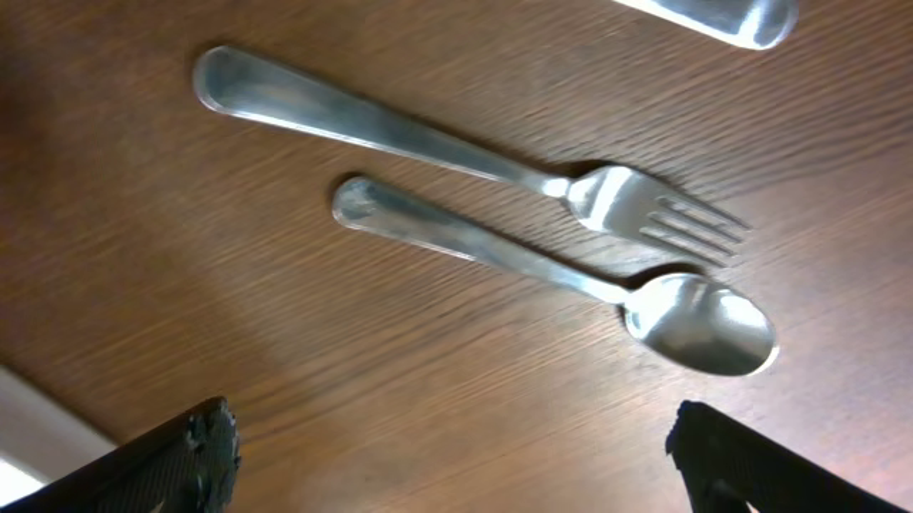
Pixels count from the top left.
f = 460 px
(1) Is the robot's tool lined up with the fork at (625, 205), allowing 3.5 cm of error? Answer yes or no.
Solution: no
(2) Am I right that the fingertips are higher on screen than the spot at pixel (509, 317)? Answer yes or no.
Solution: no
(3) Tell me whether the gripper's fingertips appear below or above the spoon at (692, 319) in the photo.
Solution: below
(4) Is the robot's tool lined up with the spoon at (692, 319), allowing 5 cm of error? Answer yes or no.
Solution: no
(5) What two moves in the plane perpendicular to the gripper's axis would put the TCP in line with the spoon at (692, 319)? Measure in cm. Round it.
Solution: 11 cm right, then 4 cm down
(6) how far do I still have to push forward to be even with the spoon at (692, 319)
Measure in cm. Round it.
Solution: 10 cm
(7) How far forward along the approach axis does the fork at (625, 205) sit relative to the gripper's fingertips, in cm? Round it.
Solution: 10 cm
